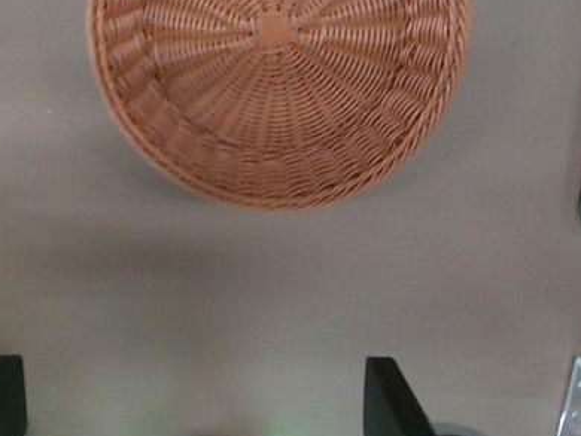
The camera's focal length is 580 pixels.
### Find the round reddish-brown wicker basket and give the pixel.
(277,8)

